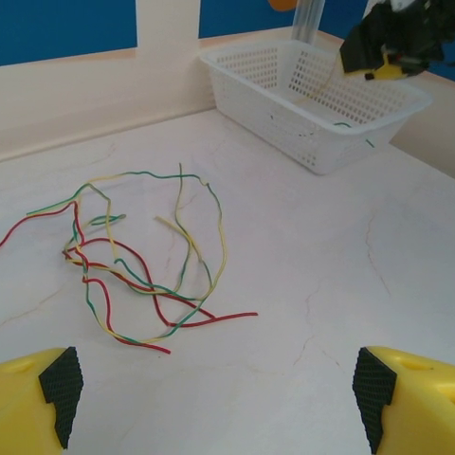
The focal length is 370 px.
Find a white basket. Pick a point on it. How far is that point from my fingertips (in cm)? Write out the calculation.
Where the fingertips would meet: pixel (216, 365), depth ≈ 9.4 cm
White basket: pixel (345, 137), depth ≈ 51.2 cm
Ahead = object depth - fingertip depth = 51.2 - 9.4 = 41.8 cm
Right of the fingertips ≈ 18.5 cm
Down from the fingertips ≈ -15.8 cm
Total distance = sqrt(ahead^2 + right^2 + down^2) = sqrt(41.8^2 + 18.5^2 + (-15.8)^2) = 48.4 cm
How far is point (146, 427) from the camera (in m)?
0.305
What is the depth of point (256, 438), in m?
0.305
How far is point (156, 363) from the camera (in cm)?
34.7
